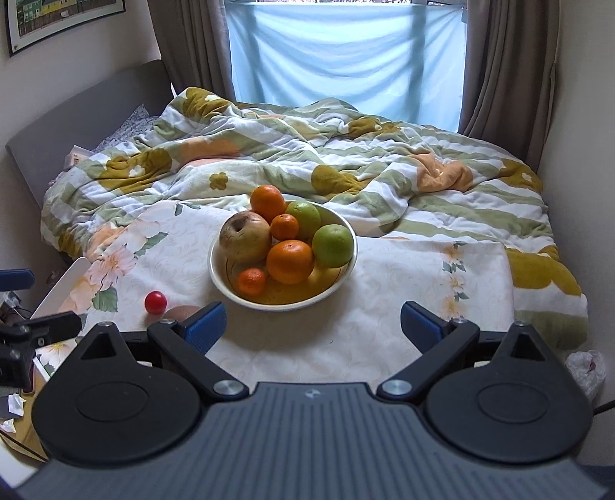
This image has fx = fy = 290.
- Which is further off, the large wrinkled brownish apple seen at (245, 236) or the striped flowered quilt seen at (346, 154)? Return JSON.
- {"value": "striped flowered quilt"}
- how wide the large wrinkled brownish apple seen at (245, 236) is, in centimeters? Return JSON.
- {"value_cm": 6.6}
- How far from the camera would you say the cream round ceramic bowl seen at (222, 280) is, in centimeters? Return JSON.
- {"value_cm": 34.6}
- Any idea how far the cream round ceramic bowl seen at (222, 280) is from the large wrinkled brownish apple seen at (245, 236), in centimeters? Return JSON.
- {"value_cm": 6.4}
